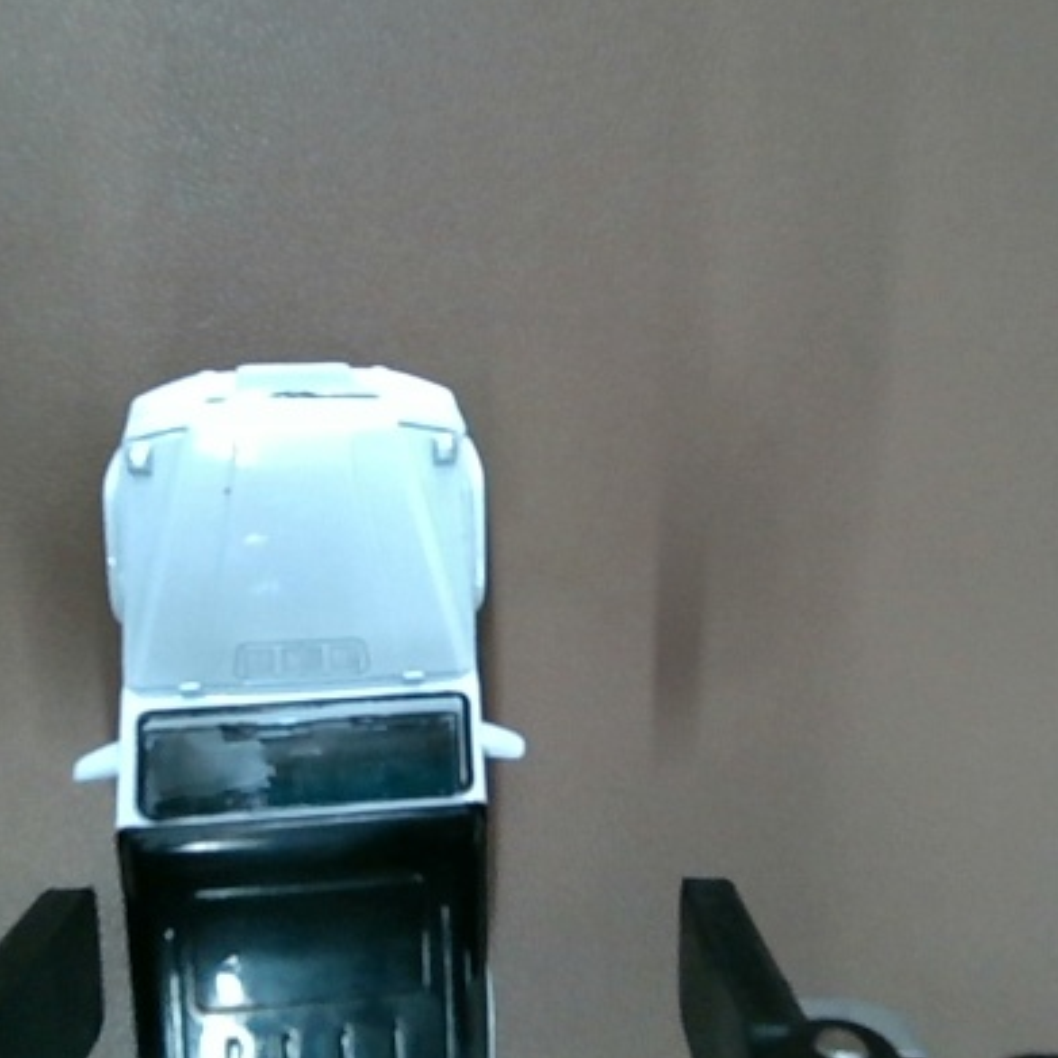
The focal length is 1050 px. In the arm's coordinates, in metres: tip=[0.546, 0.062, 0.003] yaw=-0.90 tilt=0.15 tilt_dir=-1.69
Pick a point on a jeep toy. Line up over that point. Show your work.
Jeep toy: at (296, 637)
Where the gripper would land: (394, 911)
Gap right in the image ≈ -0.012 m
Gap up in the image ≈ 0.051 m
Image right, in the arm's axes = (cos(yaw), sin(yaw)) = (cos(-0.90), sin(-0.90)) = (0.622, -0.783)
Image up, in the arm's axes = (-sin(yaw), cos(yaw)) = (0.783, 0.622)
Move = gap right × image right + gap up × image up = -0.012 × (0.622, -0.783) + 0.051 × (0.783, 0.622) = (0.032, 0.041) m
New position = tip + move = (0.546, 0.062) + (0.032, 0.041) = (0.578, 0.103) m
Length of the move = √(0.032² + 0.041²) = 0.052 m
Lined up before moving (within 0.02 m)? 0.052 ≥ 0.02, so no
